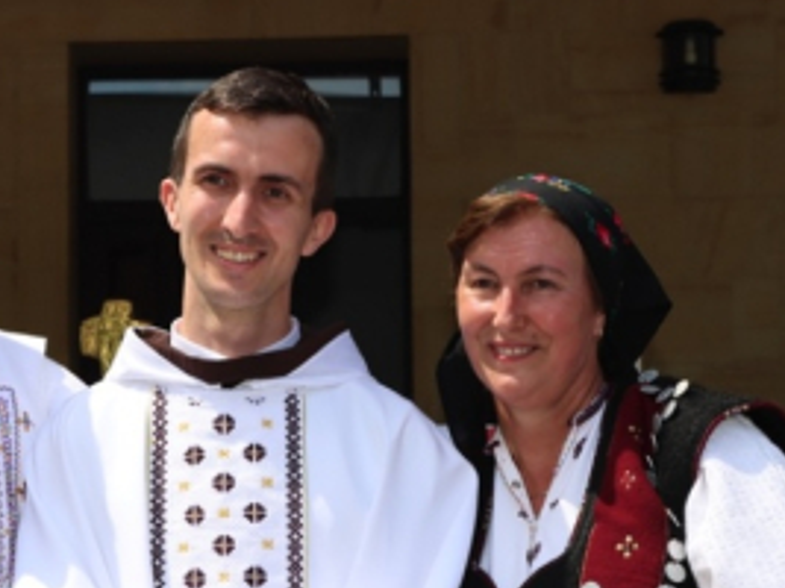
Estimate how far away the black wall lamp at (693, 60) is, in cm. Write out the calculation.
Endpoints: (689, 19), (689, 92)
Actual size ≈ 29.3 cm
Size in pixels = 92 − 19 = 73 px
Focal length ≈ 2330 px
Depth = focal length × actual size / size in pixels = 2330 × 29.3 / 73 = 935.2 cm
